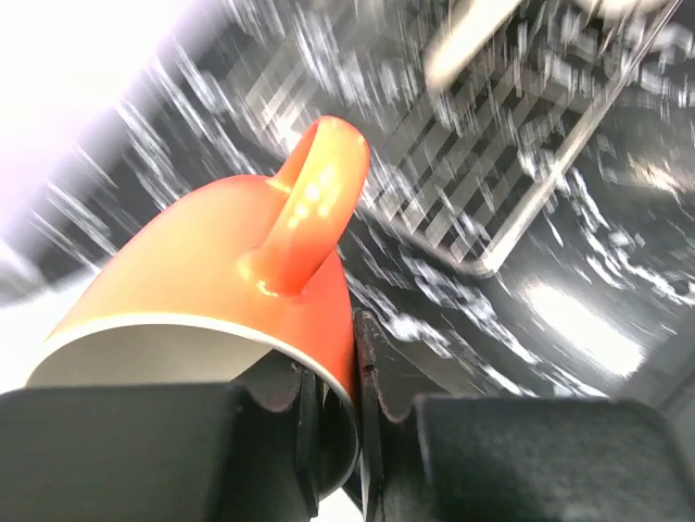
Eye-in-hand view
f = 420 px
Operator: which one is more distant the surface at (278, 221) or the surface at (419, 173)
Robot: the surface at (419, 173)
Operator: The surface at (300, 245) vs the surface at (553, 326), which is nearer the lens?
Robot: the surface at (300, 245)
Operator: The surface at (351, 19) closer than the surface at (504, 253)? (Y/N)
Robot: N
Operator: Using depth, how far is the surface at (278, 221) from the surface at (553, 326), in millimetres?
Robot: 377 mm
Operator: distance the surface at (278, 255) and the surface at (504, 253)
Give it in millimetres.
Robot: 382 mm
